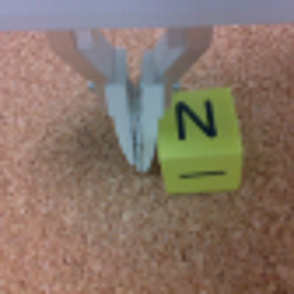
[INFO] the yellow block at pixel (201,148) physical width: 33 millimeters
[INFO] the yellow block at pixel (201,148) distance from viewpoint: 151 millimeters
